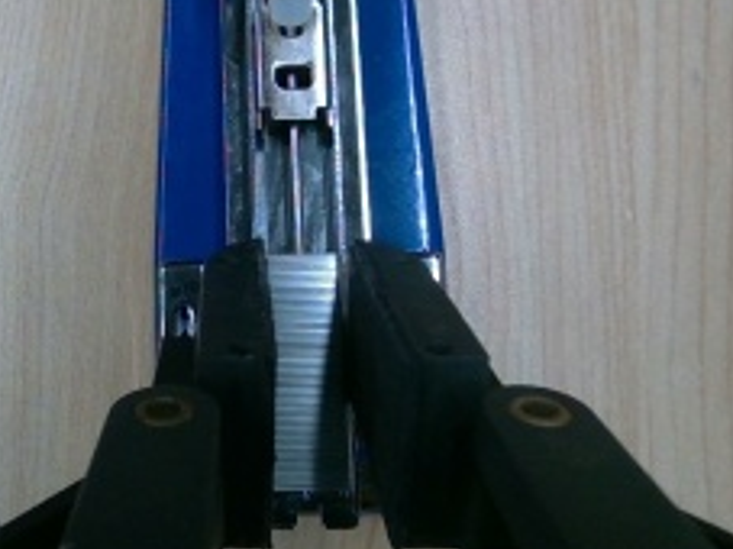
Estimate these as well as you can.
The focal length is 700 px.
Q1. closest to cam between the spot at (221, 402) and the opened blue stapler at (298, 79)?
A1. spot at (221, 402)

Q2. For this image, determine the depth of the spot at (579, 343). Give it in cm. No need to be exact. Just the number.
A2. 15

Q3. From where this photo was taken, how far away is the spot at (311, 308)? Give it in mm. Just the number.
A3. 95

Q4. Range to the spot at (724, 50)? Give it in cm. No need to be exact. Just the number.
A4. 16

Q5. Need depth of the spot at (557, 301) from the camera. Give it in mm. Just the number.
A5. 152

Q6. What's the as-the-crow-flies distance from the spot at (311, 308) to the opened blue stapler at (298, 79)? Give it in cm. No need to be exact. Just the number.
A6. 5

